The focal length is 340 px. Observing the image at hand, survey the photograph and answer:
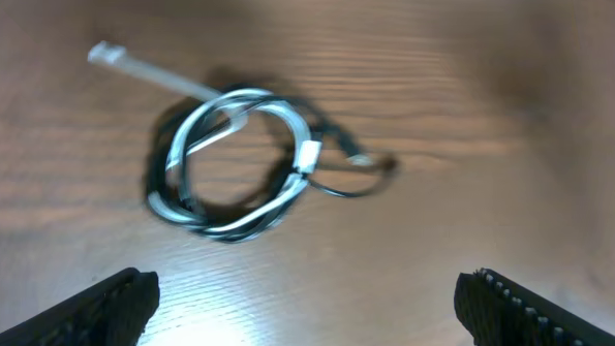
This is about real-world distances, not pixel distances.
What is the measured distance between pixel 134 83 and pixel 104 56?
0.023 m

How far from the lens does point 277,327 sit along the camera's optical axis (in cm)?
26.8

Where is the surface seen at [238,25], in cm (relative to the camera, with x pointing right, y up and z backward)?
(-5.2, 11.1, -25.0)

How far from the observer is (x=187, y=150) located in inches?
8.97

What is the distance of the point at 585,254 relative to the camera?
1.493 ft

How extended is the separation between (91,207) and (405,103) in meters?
0.268

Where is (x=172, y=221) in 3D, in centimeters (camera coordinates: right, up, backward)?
(-8.8, -3.2, -21.9)

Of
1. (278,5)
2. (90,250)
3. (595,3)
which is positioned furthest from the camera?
(595,3)

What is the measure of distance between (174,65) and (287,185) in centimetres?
11.6

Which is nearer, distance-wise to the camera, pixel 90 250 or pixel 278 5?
pixel 90 250

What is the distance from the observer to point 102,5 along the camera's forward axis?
0.213 meters

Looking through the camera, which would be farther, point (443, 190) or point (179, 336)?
point (443, 190)

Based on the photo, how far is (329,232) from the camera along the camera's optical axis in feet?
0.938

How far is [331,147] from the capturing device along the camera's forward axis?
285mm

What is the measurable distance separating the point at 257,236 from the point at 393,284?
0.143 metres

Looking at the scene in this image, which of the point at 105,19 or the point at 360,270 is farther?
the point at 360,270

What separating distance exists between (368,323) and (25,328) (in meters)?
0.287

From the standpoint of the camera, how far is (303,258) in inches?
10.87

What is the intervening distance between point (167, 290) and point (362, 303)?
0.542 feet

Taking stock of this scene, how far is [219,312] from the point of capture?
24.8 centimetres

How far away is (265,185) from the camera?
0.857ft

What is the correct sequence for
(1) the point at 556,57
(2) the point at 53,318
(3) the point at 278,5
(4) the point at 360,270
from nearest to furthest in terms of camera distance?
(2) the point at 53,318 < (3) the point at 278,5 < (4) the point at 360,270 < (1) the point at 556,57

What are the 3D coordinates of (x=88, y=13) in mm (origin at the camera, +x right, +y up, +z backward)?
(-139, 101, -210)
